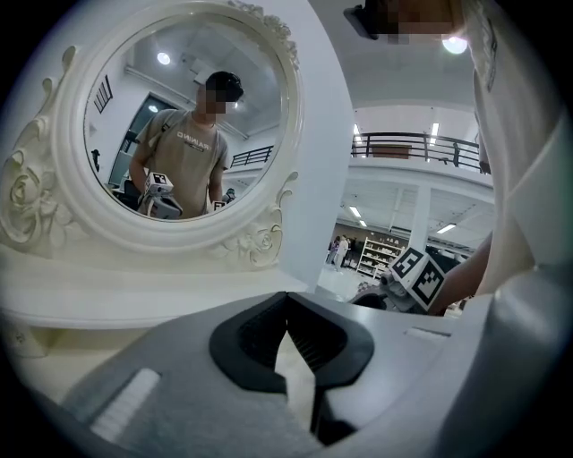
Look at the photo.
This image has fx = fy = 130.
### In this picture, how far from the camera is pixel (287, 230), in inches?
around 18.6 in

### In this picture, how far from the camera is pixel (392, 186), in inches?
around 92.7 in

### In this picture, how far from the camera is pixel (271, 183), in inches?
around 13.8 in

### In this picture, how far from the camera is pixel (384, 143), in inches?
around 98.0 in

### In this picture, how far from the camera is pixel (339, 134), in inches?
around 26.9 in

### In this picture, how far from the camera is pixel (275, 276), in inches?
around 15.6 in

